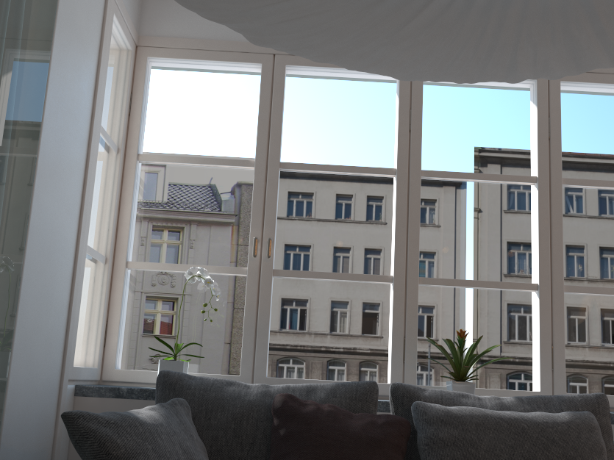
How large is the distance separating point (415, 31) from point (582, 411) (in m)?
1.72

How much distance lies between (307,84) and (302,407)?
28.4 meters

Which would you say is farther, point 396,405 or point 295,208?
point 295,208

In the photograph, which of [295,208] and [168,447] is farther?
[295,208]

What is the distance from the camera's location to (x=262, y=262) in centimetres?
306

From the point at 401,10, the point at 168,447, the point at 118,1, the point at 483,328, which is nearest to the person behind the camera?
the point at 401,10

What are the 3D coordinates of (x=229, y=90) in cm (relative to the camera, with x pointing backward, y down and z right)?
(-3031, -641, -358)

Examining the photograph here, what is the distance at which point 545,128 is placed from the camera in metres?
3.24

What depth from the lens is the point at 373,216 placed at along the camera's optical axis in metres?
59.1

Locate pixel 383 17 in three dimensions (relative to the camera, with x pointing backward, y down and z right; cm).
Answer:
(-106, -34, 12)

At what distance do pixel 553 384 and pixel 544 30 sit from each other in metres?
2.27

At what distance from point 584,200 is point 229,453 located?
53.0 meters

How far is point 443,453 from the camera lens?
2087mm

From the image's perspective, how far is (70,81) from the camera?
2.44 meters

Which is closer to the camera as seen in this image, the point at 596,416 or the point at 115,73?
the point at 596,416

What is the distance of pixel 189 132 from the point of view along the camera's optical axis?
30.6 m

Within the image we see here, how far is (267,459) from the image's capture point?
7.05 feet

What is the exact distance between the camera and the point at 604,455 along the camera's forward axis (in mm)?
2131

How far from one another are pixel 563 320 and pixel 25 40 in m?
2.50

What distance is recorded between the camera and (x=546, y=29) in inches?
42.3

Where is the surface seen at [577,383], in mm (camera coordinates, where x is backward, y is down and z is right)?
(-47765, 11468, 20149)

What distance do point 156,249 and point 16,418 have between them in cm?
6067

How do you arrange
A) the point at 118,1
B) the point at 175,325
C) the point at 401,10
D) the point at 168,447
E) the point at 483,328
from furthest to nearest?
the point at 175,325
the point at 483,328
the point at 118,1
the point at 168,447
the point at 401,10
